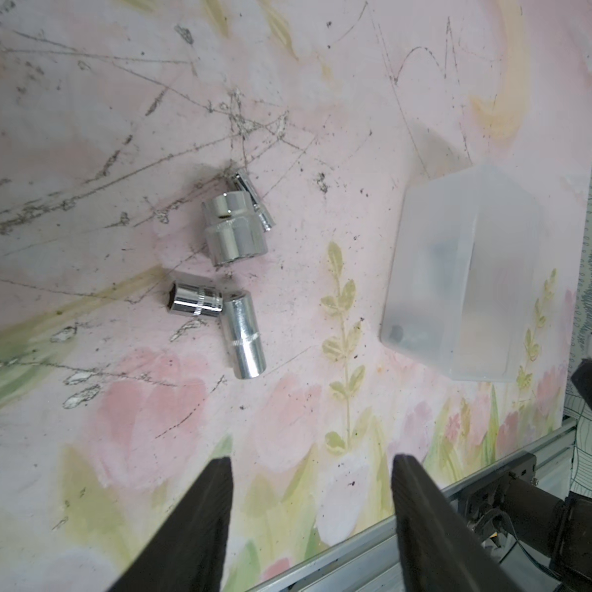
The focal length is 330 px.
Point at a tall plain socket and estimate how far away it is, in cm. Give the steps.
Pixel: (237, 317)
Opposite edges: (231, 293), (251, 377)
Size in pixels = √((251 - 231)² + (377 - 293)²) = 86 px
Real size ≈ 4.8 cm
Depth = focal length · real size / size in pixels = 330 · 4.8 / 86 = 18.4 cm
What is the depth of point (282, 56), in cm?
20.9
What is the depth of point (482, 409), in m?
0.406
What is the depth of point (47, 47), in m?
0.143
